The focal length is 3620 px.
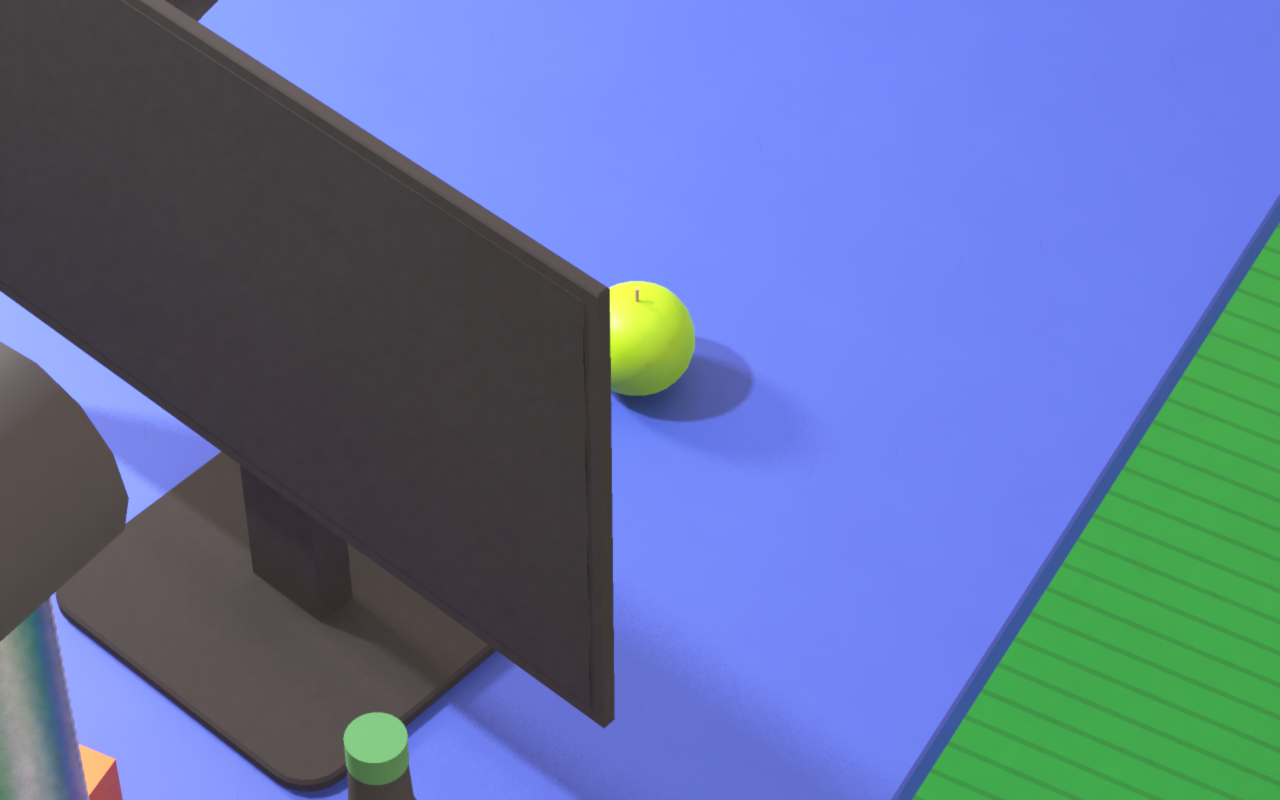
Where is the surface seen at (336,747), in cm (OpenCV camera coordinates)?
(-16.5, 18.9, 197.4)

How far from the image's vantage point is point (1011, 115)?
7.653ft

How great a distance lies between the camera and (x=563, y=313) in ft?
5.393

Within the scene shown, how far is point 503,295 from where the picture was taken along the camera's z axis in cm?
167.2

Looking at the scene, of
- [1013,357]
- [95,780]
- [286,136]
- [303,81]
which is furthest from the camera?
[303,81]

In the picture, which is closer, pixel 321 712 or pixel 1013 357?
pixel 321 712

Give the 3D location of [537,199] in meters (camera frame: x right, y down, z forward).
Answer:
(-0.064, -0.126, 2.280)

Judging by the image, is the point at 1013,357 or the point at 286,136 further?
the point at 1013,357

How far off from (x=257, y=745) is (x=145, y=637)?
0.334ft

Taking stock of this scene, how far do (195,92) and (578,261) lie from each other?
20.15 inches

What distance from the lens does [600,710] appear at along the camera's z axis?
183.7cm

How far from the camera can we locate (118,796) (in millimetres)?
1944

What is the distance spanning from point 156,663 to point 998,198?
624 millimetres

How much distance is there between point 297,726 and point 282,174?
1.210 ft

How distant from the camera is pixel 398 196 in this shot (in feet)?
5.537

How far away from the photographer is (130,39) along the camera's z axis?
1.783 meters

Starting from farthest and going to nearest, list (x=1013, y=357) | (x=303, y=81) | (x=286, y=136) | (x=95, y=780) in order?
(x=303, y=81)
(x=1013, y=357)
(x=95, y=780)
(x=286, y=136)

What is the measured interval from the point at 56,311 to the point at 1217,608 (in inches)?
57.24

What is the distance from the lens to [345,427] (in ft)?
6.090

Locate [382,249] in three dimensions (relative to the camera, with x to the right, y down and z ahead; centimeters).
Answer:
(-12.3, -7.2, 172.6)

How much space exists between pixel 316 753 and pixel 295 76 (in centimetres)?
56.2

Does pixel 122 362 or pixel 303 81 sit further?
pixel 303 81

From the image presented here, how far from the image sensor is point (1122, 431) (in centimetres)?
214.5
